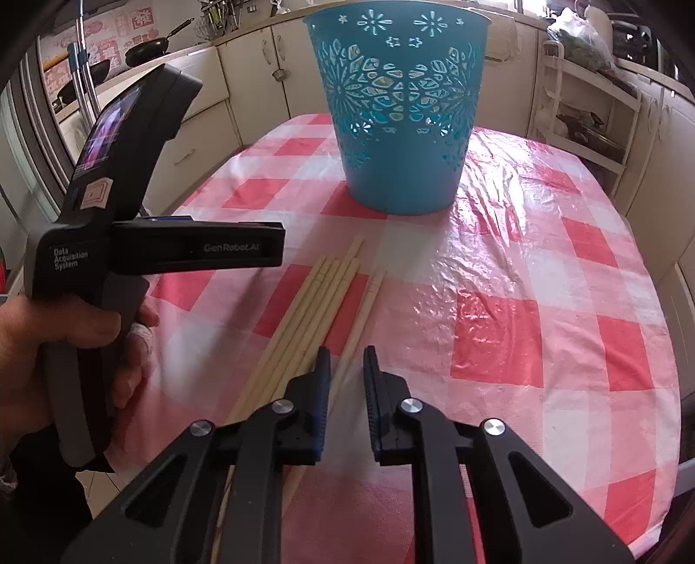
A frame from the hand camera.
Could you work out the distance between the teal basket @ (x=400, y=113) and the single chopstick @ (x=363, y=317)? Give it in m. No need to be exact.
0.12
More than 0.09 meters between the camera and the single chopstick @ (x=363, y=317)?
yes
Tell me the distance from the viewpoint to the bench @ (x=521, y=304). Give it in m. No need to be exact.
0.14
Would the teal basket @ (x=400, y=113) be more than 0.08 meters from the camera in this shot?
yes
